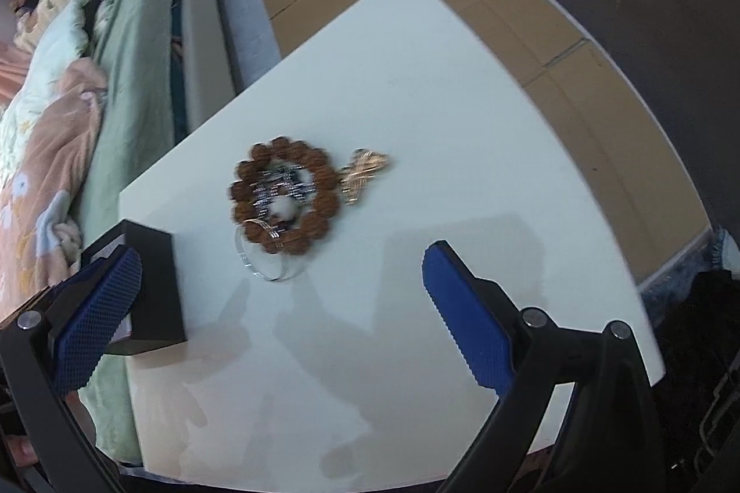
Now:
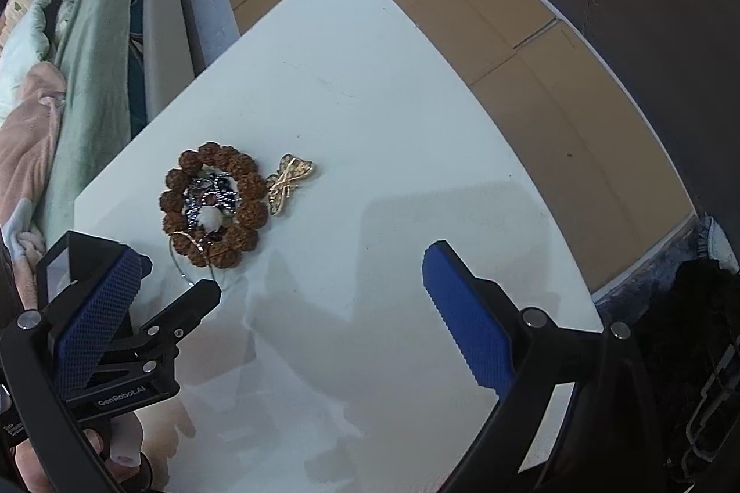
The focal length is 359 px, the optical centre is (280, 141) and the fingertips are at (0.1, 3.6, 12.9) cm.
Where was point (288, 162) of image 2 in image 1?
[360, 155]
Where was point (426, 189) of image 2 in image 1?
[490, 181]
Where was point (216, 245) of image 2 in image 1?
[290, 232]
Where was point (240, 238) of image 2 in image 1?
[316, 225]
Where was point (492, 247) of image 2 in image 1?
[553, 244]
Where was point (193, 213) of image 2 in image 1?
[262, 204]
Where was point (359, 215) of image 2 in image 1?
[430, 207]
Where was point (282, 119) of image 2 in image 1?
[354, 116]
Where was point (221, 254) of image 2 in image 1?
[295, 240]
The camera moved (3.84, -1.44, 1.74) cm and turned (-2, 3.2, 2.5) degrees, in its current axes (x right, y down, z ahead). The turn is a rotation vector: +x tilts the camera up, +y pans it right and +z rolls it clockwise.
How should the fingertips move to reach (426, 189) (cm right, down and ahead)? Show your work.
Match in image 1: (490, 181)
Lens distortion: too large to triangulate
Estimated depth ~ 17.4 cm
Right of the camera ~ 7.6 cm
Down from the camera ~ 2.5 cm
From the fingertips = (right, down, depth) - fingertips = (7.6, 2.5, 17.4) - (0.1, 3.6, 12.9) = (7.5, -1.1, 4.5) cm
Between the fingers? no
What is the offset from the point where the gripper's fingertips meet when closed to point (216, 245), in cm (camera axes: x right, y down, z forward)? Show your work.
Match in image 1: (290, 232)
Lens distortion: small
Corrected for the turn = (290, 232) rotated by (2, -3.2, -2.5) degrees = (274, 219)
Shift in x = 274 - 216 = 58 px
Pixels from centre = 274 - 280 = -6 px
Depth = (focal length * move right - pixels from centre * move ahead) / shift = (359 * 3.84 - (-6) * 1.74) / 58 = (1378.56 - (-10.44)) / 58 = 1389 / 58 = 23.9 cm
Right of the camera ~ -4.4 cm
Down from the camera ~ 7.2 cm
From the fingertips = (right, down, depth) - fingertips = (-4.4, 7.2, 23.9) - (0.1, 3.6, 12.9) = (-4.5, 3.6, 11.0) cm
Between the fingers? no
